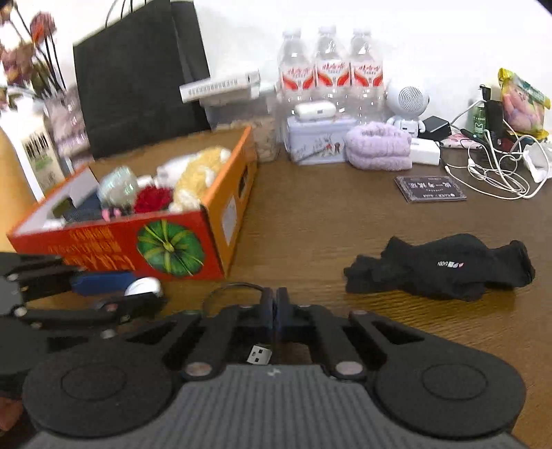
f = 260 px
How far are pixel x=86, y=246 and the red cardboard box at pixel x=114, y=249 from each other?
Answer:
About 3.5 centimetres
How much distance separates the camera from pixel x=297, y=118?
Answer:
About 35.1 centimetres
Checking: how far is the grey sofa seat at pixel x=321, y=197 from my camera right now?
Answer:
No grey sofa seat visible
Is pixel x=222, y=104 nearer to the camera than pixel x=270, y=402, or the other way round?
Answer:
Pixel x=270, y=402
